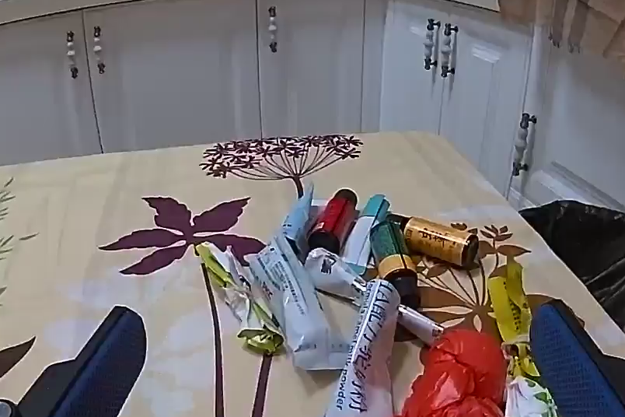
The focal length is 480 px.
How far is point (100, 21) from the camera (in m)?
1.010
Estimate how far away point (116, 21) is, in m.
1.026
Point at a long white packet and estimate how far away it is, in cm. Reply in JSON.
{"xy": [368, 372], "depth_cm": 21.9}
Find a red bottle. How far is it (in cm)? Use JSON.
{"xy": [331, 220], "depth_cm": 34.6}
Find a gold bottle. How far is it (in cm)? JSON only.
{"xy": [438, 239], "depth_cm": 32.6}
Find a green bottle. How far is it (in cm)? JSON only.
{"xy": [392, 251], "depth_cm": 31.1}
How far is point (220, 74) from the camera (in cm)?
118.4
